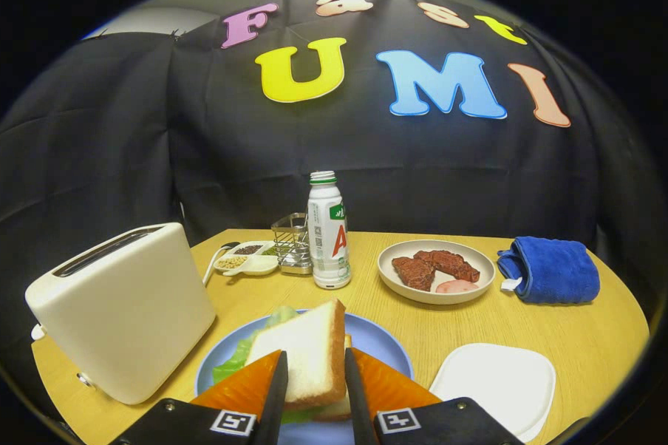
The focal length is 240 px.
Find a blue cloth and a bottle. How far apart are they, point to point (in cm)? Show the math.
Blue cloth: at (523, 260), depth: about 27.5 cm
Bottle: at (326, 219), depth: about 33.7 cm
Difference across the image: about 31.8 cm
Depth difference = 33.7 - 27.5 = 6.2 cm
Straight-line distance = sqrt(difference across the image^2 + depth difference^2) = sqrt(31.8^2 + 6.2^2) = 32.4 cm
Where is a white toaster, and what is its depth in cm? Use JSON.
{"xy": [119, 303], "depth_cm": 15.9}
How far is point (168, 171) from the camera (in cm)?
89.7
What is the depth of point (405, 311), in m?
0.309
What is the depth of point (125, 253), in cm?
17.2
